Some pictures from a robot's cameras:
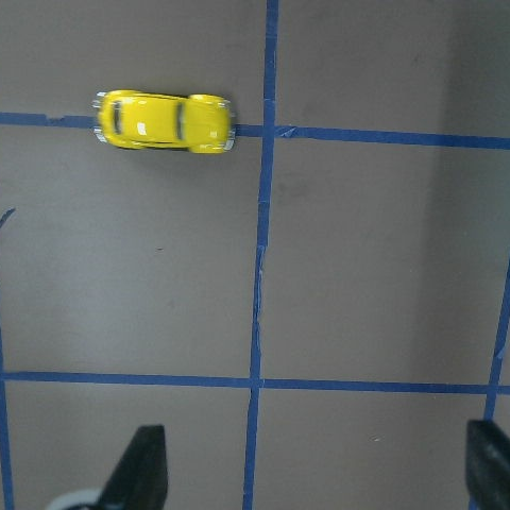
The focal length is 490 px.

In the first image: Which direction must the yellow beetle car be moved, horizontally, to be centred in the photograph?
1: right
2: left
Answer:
1: right
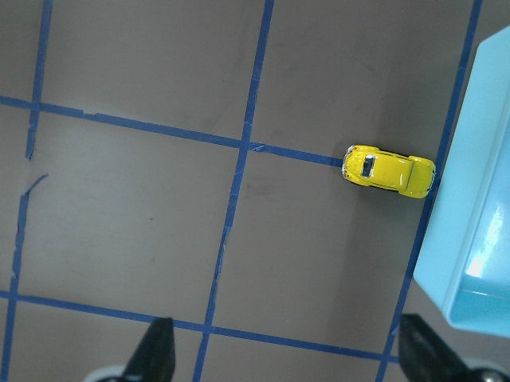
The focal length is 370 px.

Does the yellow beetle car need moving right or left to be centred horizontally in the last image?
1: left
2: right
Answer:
1: left
